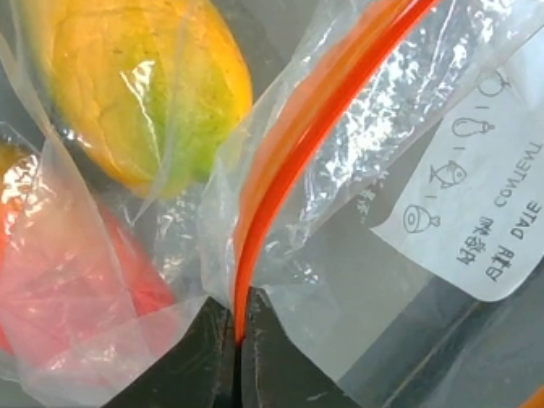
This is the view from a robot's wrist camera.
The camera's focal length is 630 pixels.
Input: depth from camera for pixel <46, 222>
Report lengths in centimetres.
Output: 23.1 cm.
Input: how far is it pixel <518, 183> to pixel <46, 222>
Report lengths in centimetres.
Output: 17.1 cm.
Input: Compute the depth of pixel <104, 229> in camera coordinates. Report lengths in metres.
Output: 0.236 m.
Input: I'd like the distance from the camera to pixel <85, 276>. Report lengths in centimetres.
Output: 23.4 cm.
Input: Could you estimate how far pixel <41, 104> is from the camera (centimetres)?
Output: 23.0 cm.
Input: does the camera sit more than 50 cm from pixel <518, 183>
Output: No.
